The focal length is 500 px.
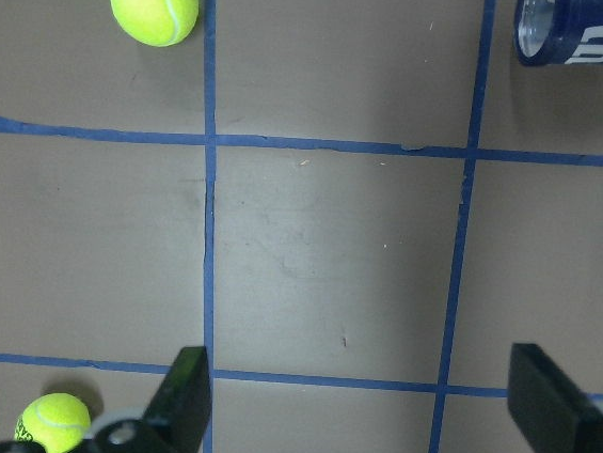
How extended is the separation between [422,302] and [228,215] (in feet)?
0.68

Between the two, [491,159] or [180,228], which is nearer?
[491,159]

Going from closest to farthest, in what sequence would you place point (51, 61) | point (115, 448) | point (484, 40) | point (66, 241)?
point (115, 448), point (484, 40), point (51, 61), point (66, 241)

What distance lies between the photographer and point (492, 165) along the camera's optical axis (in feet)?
1.48

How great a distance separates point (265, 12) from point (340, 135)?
124mm

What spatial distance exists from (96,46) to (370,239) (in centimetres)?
30.4

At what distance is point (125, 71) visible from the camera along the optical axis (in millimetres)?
457

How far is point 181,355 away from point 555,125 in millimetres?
418

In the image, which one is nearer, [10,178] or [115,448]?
[115,448]

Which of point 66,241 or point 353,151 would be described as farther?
point 66,241

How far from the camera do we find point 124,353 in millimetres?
520

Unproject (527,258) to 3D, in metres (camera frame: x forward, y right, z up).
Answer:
(0.467, 0.216, -0.030)

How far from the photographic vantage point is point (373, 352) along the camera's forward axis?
500mm

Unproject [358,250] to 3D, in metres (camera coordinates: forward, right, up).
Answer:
(0.478, 0.054, -0.023)

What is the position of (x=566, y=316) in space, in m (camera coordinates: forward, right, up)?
(0.477, 0.259, -0.088)

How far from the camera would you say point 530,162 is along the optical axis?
44.8 centimetres

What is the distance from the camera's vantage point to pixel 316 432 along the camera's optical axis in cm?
52.4

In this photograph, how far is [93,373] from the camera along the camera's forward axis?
1.729ft

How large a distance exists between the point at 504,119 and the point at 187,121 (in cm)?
28.7

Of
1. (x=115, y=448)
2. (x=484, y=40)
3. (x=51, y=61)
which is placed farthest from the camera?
(x=51, y=61)

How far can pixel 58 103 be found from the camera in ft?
1.54

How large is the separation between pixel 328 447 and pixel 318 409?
0.05 meters

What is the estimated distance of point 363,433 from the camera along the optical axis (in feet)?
1.71
